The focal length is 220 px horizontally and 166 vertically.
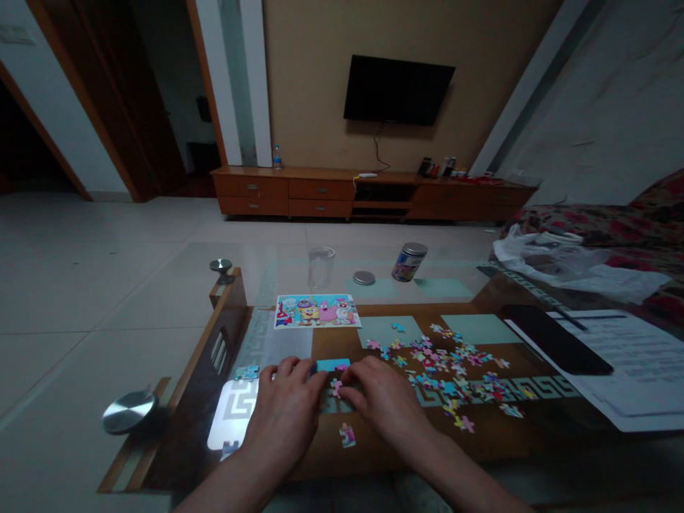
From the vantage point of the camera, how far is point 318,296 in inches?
18.36

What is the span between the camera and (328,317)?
422 millimetres

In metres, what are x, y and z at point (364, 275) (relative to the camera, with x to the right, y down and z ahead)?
(0.053, 0.062, 0.549)

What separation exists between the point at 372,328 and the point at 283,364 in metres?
0.189

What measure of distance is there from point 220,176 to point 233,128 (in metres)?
0.521

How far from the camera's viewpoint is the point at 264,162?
64.04 inches

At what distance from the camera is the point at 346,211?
166.5cm

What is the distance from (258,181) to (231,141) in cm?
51.5

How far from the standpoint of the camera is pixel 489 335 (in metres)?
0.441

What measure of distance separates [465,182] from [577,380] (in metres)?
1.858

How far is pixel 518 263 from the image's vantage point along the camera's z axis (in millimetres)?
661

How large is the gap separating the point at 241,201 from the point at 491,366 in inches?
63.44

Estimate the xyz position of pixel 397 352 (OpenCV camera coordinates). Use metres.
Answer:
(0.089, 0.208, 0.377)

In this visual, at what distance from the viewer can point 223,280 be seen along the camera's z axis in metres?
0.593

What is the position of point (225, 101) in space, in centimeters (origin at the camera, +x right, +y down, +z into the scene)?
(-74.2, -130.5, 132.7)

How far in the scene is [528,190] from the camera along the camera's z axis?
75.13 inches

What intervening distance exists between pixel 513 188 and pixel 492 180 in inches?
8.12

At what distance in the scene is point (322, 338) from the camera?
2.379 ft
